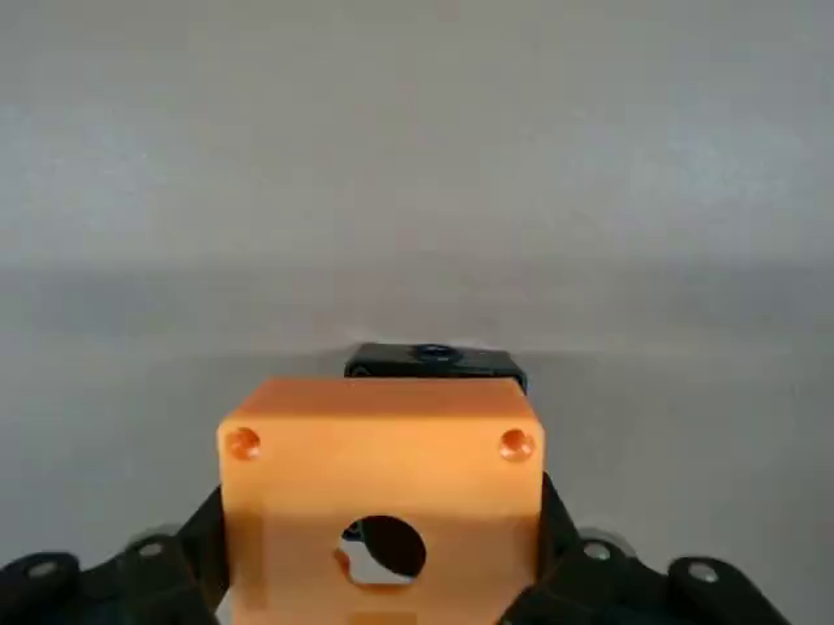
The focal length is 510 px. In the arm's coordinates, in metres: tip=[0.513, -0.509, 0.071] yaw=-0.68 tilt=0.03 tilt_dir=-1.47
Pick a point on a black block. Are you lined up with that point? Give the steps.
Black block: pixel (435, 360)
Spot straight below the gripper: (400, 408)
Offset right in the image ≈ 0.014 m
Offset up in the image ≈ 0.028 m
Image right, in the arm's axes = (cos(yaw), sin(yaw)) = (cos(-0.68), sin(-0.68)) = (0.778, -0.629)
Image up, in the arm's axes = (-sin(yaw), cos(yaw)) = (0.629, 0.778)
Move = offset right × image right + offset up × image up = 0.014 × (0.778, -0.629) + 0.028 × (0.629, 0.778) = (0.029, 0.013) m
Goal = tip + move = (0.513, -0.509) + (0.029, 0.013) = (0.542, -0.496) m
Length of the move = √(0.029² + 0.013²) = 0.032 m
Lined up (within 0.02 m)? 0.032 ≥ 0.02, so no
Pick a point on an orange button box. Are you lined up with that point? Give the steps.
Orange button box: pixel (382, 487)
Spot straight below the gripper: (400, 408)
Offset right in the image ≈ -0.001 m
Offset up in the image ≈ 0.017 m (as if seen from straight overhead; perspective puts the point's pixel below the landing spot)
Image right, in the arm's axes = (cos(yaw), sin(yaw)) = (cos(-0.68), sin(-0.68)) = (0.778, -0.629)
Image up, in the arm's axes = (-sin(yaw), cos(yaw)) = (0.629, 0.778)
Move = offset right × image right + offset up × image up = -0.001 × (0.778, -0.629) + 0.017 × (0.629, 0.778) = (0.010, 0.014) m
Goal = tip + move = (0.513, -0.509) + (0.010, 0.014) = (0.523, -0.495) m
Length of the move = √(0.010² + 0.014²) = 0.017 m
Lined up (within 0.02 m)? 0.017 < 0.02, so yes
